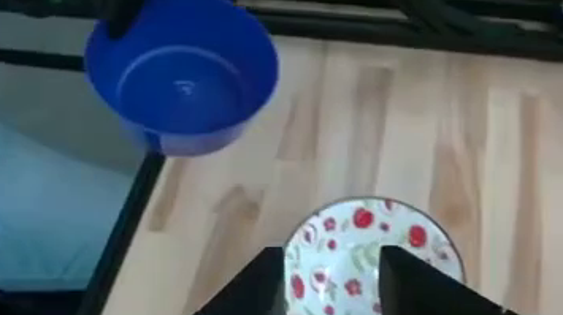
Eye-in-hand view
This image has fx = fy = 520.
Current distance from fingertips to the patterned bowl at column 333, row 246, in inches? A rough figure will do. Don't use digits.
eleven inches
